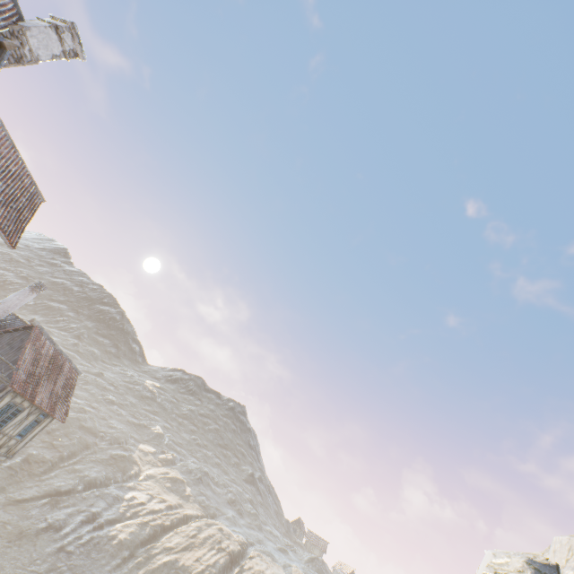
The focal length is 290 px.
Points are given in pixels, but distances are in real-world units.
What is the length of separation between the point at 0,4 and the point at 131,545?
48.0 m

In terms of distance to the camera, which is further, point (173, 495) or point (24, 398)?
point (173, 495)

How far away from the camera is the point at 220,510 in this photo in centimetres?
5569

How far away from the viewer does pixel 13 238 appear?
43.3 feet

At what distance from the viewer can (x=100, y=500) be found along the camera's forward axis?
3753cm

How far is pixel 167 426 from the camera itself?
7825 centimetres

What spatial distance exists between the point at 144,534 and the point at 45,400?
30202mm

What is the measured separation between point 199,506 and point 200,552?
14885 mm

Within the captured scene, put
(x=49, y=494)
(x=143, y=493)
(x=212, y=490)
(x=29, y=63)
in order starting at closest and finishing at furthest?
(x=29, y=63) → (x=49, y=494) → (x=143, y=493) → (x=212, y=490)

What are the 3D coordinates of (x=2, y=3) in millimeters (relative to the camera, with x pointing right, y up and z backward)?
(-11216, 11181, -11305)

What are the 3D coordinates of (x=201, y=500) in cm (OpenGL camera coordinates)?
(-1611, -4005, -5397)

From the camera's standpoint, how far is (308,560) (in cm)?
6259

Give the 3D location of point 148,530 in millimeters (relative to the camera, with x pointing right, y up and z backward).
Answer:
(-18000, -31631, -37281)

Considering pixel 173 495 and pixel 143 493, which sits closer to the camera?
pixel 143 493

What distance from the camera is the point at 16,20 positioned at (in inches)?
478

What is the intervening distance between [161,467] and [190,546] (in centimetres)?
2195

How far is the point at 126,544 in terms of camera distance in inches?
1319

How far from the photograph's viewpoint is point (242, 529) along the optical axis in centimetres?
5453

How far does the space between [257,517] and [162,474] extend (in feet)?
91.1

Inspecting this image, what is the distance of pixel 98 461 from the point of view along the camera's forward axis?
44.4m

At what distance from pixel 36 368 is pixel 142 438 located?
56.8 metres

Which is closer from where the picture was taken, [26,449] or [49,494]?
[49,494]

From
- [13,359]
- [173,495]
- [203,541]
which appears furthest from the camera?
[173,495]
